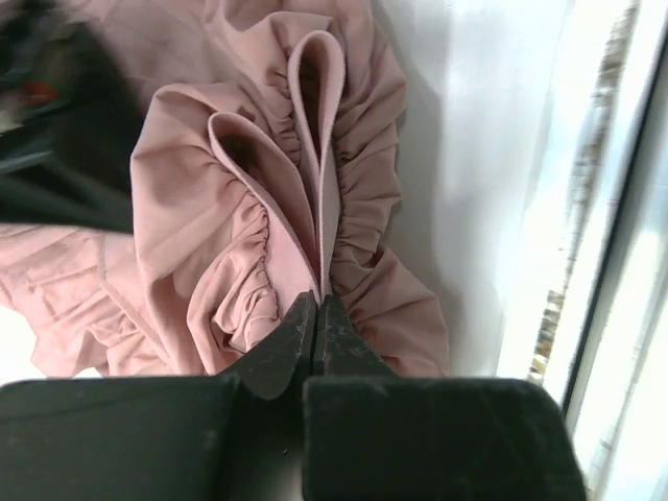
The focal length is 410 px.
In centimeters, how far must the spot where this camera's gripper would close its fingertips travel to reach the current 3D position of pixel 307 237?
2.7

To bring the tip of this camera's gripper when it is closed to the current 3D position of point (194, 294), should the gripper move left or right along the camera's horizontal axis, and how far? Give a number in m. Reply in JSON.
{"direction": "left", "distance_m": 0.062}

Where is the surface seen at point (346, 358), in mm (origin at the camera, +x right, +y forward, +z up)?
(2, 87, -22)

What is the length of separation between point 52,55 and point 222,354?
0.472 feet

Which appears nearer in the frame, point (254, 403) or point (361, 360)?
point (254, 403)

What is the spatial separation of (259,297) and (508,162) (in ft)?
0.425

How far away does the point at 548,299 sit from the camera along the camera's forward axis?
19.4cm

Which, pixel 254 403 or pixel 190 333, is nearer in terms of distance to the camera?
pixel 254 403

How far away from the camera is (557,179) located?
0.179m

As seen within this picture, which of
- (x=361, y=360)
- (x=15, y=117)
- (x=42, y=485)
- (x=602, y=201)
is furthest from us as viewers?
(x=602, y=201)

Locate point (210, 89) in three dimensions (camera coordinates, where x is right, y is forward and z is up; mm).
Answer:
(-53, 170, 70)

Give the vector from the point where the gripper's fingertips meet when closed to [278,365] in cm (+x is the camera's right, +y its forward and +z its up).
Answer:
(-0.6, -6.7, -0.6)

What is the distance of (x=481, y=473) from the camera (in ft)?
0.097

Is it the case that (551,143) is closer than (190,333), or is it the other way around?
(551,143)

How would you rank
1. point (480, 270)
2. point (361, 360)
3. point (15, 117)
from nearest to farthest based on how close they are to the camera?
point (361, 360) < point (15, 117) < point (480, 270)

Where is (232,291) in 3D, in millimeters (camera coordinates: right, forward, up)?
(-48, 188, -16)

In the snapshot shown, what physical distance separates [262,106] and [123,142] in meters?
0.067

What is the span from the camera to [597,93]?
0.544ft

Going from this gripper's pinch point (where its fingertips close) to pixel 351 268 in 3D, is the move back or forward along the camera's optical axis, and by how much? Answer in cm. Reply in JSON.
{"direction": "forward", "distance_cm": 3.2}

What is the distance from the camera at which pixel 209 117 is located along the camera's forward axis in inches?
6.90

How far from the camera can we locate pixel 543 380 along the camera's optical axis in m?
0.204

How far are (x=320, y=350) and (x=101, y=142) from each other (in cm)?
14.4

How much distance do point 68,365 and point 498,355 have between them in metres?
0.267

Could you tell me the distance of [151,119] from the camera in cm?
16.8

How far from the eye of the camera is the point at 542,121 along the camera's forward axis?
0.176 m

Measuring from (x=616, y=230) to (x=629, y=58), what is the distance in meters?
0.068

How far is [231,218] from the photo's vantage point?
196 mm
